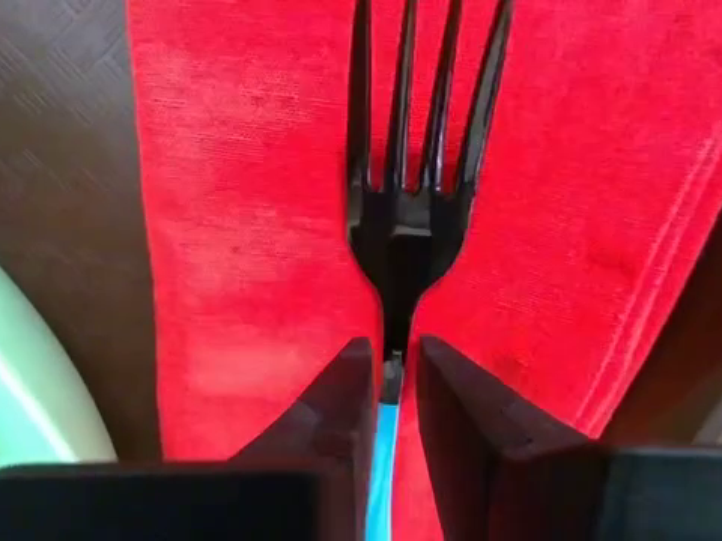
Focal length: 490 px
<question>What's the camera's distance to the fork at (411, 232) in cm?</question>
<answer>9.8 cm</answer>
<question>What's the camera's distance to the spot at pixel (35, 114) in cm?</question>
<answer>10.9 cm</answer>
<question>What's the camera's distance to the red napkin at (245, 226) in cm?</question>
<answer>10.5 cm</answer>
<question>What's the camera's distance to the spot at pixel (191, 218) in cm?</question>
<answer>10.6 cm</answer>
